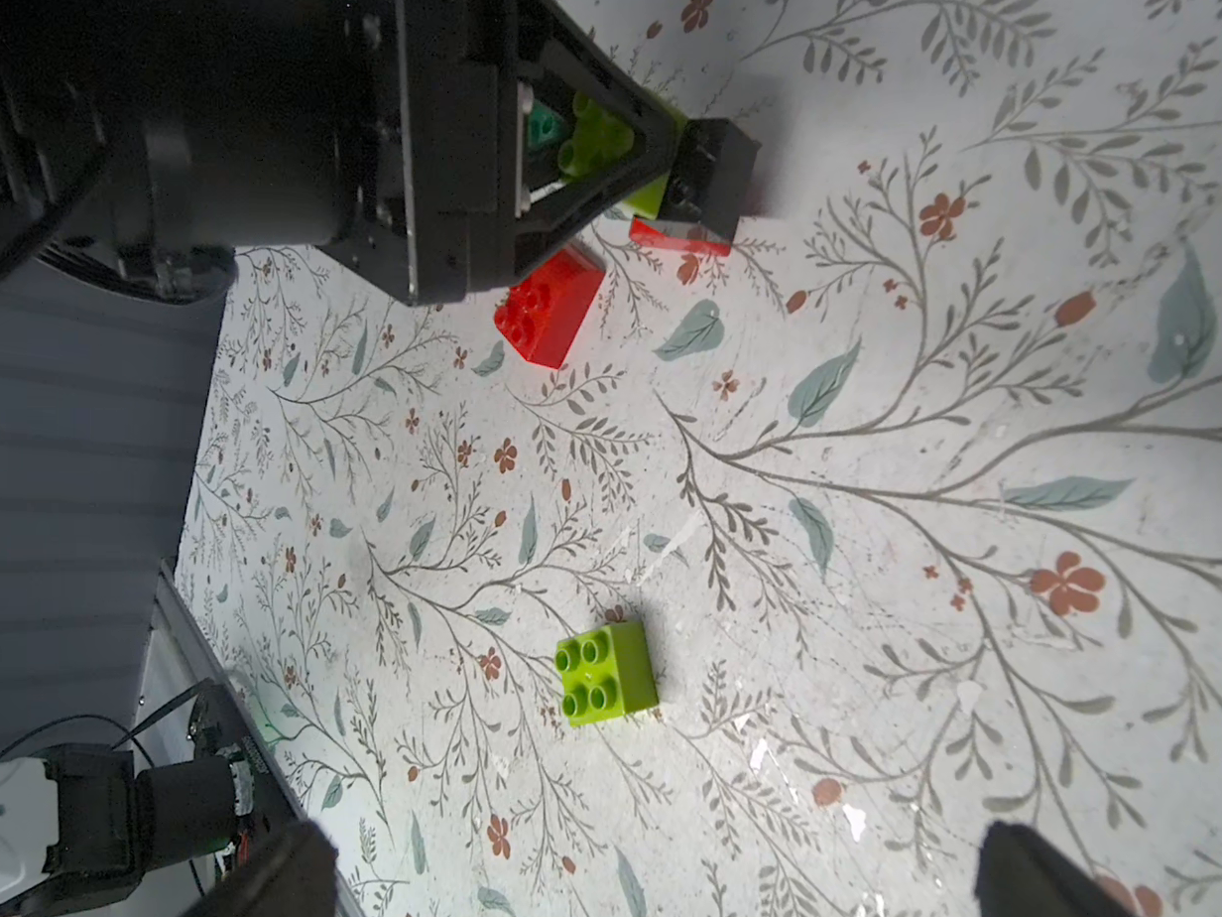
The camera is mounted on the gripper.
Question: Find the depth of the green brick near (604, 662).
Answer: 255 millimeters

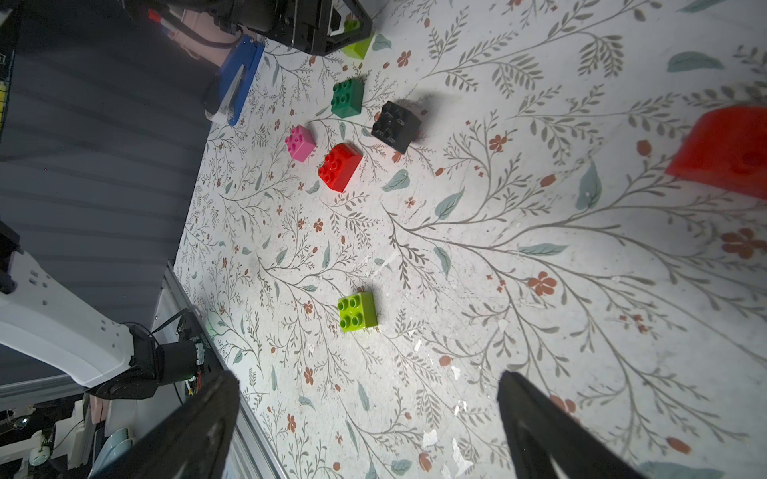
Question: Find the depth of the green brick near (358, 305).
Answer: 263 millimeters

